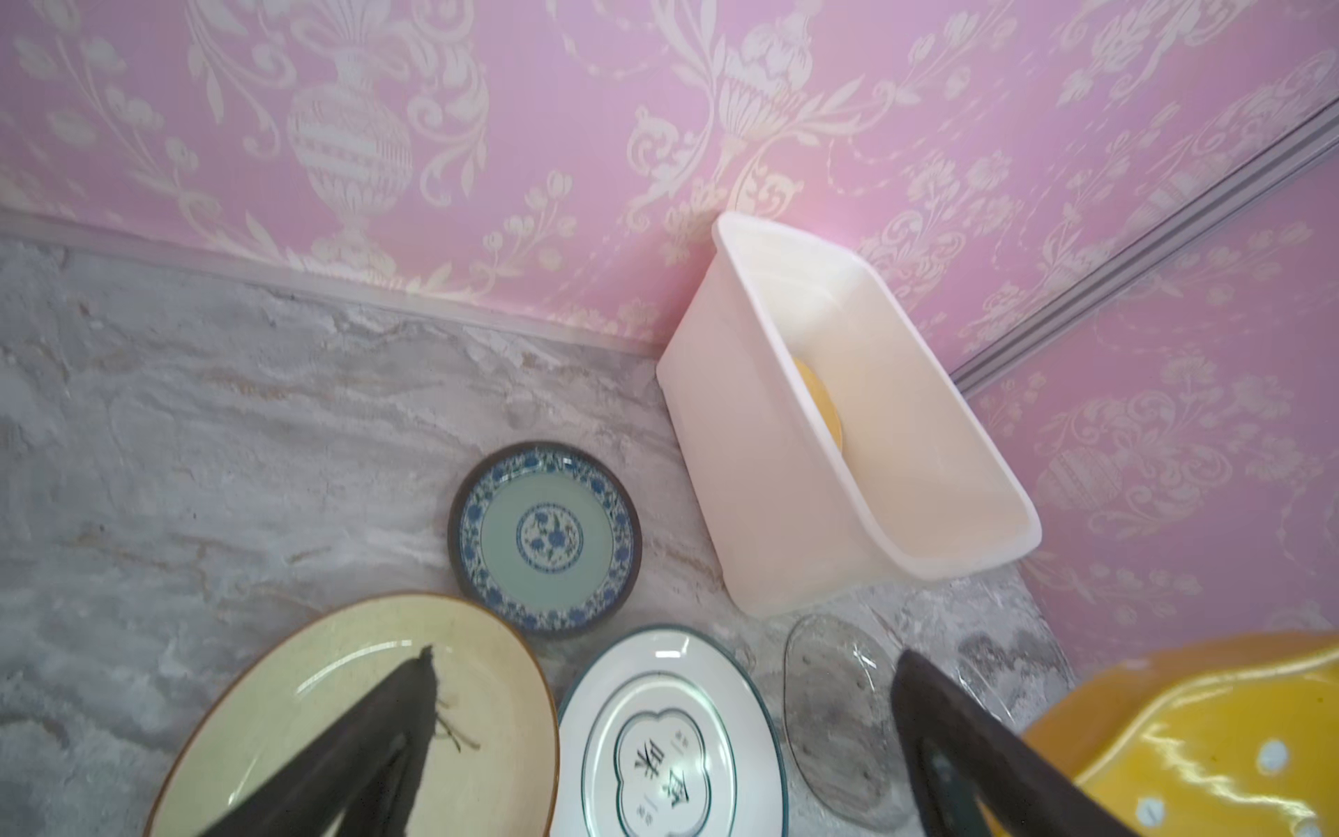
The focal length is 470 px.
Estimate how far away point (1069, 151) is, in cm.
49.0
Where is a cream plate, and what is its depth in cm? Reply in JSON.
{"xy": [485, 792], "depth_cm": 27.3}
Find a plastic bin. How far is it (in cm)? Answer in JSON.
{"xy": [909, 510], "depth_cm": 48.6}
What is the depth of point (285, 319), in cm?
37.5
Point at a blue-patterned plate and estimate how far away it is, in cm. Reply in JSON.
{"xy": [546, 530], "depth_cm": 37.8}
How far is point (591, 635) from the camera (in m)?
0.355
